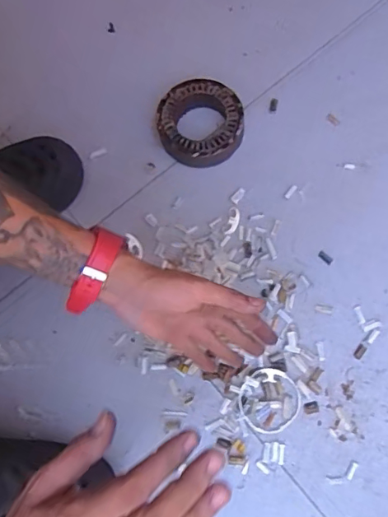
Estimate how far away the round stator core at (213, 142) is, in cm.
70.3
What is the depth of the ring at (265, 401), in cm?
60.4
